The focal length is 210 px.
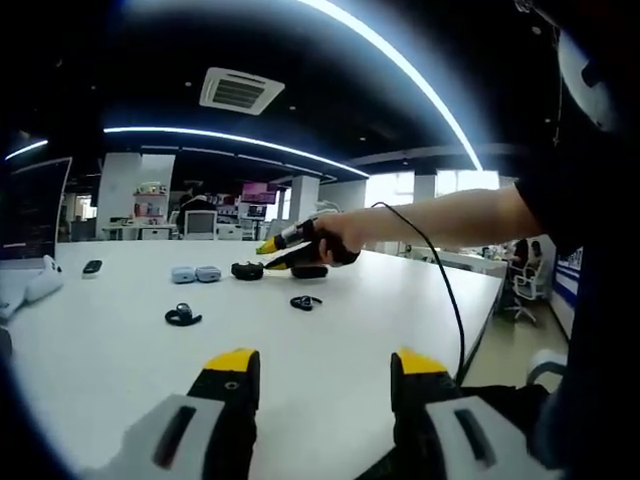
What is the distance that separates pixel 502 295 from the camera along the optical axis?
202.8 cm

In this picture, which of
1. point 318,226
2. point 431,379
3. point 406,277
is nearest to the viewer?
point 431,379

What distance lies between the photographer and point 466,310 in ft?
0.991

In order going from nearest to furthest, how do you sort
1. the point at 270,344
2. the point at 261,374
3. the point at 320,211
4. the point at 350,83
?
the point at 261,374 → the point at 270,344 → the point at 320,211 → the point at 350,83

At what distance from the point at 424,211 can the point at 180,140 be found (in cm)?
503.6

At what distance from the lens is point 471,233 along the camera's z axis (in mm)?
268

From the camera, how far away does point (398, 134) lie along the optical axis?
11.059ft

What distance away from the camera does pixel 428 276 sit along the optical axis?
0.587m

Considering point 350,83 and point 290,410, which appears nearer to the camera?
point 290,410

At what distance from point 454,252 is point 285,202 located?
5162mm

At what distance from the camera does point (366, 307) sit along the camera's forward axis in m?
0.316

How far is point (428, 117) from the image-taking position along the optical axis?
2626 millimetres

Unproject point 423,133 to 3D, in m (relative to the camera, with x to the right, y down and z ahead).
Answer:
(1.829, -1.947, 3.133)

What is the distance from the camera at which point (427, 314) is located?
0.291m

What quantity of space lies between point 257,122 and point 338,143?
5.524 ft

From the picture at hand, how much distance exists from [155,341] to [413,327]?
0.306 meters

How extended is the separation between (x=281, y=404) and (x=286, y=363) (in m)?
0.052

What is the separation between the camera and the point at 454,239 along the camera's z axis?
28.8 cm

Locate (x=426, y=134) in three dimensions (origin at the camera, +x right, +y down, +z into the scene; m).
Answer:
(1.897, -1.946, 3.144)

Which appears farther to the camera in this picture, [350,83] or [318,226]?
[350,83]

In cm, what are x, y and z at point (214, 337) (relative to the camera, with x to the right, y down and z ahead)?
(-11.0, 9.9, 18.3)

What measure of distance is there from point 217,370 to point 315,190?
6503mm
